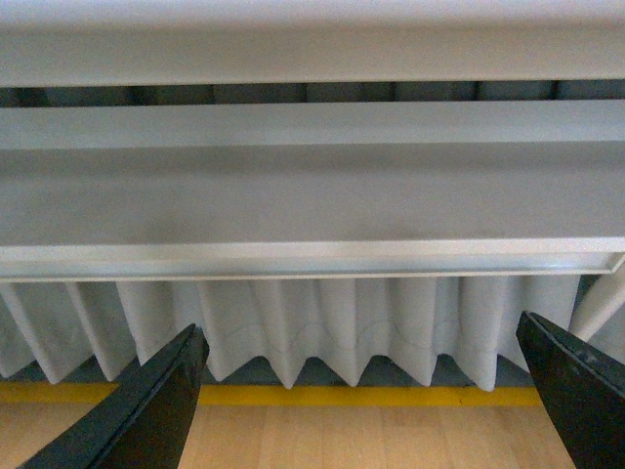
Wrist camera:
Question: Find which of the pleated skirt at (x=323, y=327) and the surface at (x=252, y=448) lies farther from the camera.
Answer: the pleated skirt at (x=323, y=327)

Question: I want to know how far the surface at (x=606, y=421) is from the camera. Roughly is fine.
Answer: ~7 cm

Question: Does the surface at (x=70, y=354) lie beyond 60 cm of the camera? Answer yes or no.
Answer: yes

Question: From this vantage point, how far off is the surface at (x=117, y=391)? Roughly is fine.
Answer: ~8 cm

Question: Compare the depth of the surface at (x=279, y=367) and the surface at (x=587, y=438); which is closer to the camera?
Answer: the surface at (x=587, y=438)

Question: Does the gap between the lens and the surface at (x=398, y=340) exceed 60 cm? Answer yes or no.
Answer: yes

